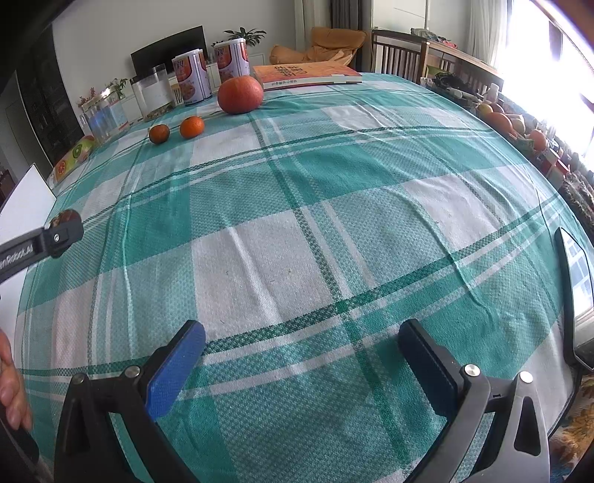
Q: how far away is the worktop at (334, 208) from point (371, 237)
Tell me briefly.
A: From point (371, 237) to the worktop at (334, 208) it is 3.5 cm.
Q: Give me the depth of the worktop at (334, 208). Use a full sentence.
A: The distance between the camera and the worktop at (334, 208) comes out to 15.9 cm.
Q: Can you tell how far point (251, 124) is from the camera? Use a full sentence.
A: Seen from the camera, point (251, 124) lies at a depth of 25.1 cm.
